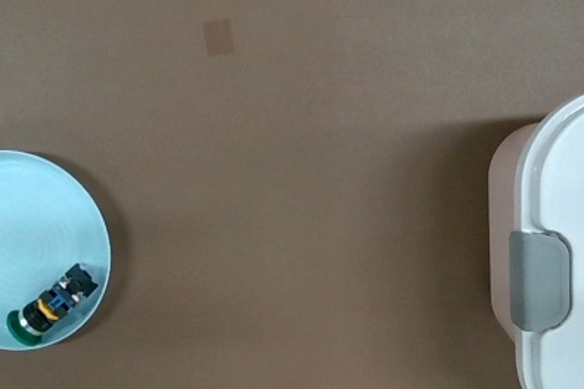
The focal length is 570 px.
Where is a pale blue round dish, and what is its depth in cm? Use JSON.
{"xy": [5, 220], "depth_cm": 52.9}
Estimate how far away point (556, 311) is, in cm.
36.3
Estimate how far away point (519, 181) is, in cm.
36.2
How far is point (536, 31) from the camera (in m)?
0.491
